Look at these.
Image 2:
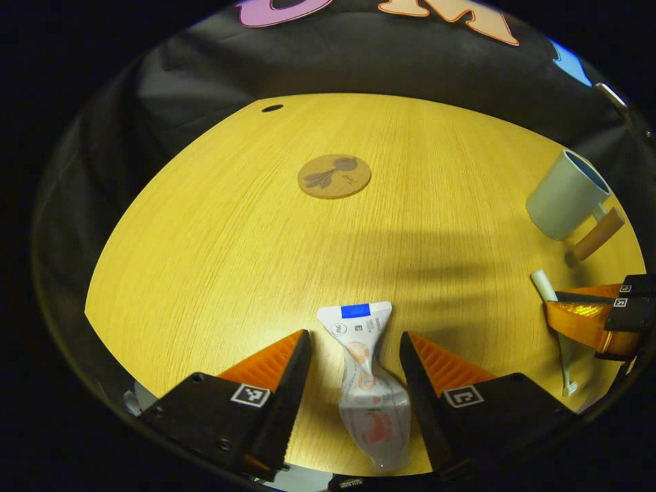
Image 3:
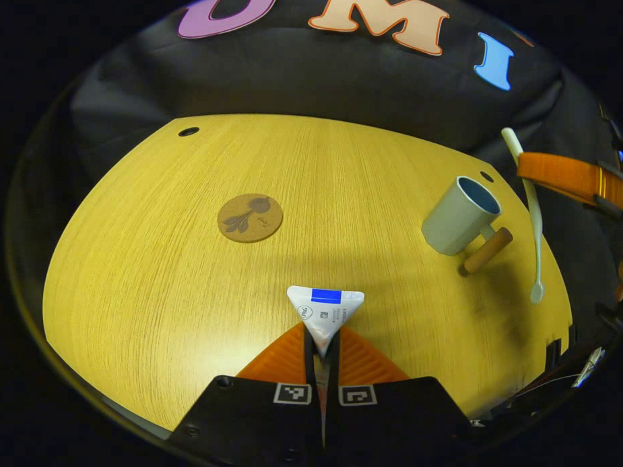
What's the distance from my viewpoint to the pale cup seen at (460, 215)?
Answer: 0.220 m.
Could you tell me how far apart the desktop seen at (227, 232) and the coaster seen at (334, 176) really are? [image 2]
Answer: 0.140 m.
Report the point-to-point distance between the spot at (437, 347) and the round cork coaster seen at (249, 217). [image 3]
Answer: 0.299 m.
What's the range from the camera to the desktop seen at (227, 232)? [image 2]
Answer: 0.221 m.
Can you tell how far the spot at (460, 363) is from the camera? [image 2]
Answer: 0.084 m.
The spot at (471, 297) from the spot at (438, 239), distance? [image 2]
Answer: 0.069 m.
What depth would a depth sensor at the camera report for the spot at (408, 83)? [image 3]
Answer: 0.408 m.
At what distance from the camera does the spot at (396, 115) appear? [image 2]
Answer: 0.350 m.
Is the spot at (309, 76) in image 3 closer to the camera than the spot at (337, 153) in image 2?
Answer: No.
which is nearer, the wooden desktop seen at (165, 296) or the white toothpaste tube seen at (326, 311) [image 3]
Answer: The white toothpaste tube.
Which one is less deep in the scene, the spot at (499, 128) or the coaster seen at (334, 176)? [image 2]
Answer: The coaster seen at (334, 176).
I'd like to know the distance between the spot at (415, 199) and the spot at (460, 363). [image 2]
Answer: 0.185 m.
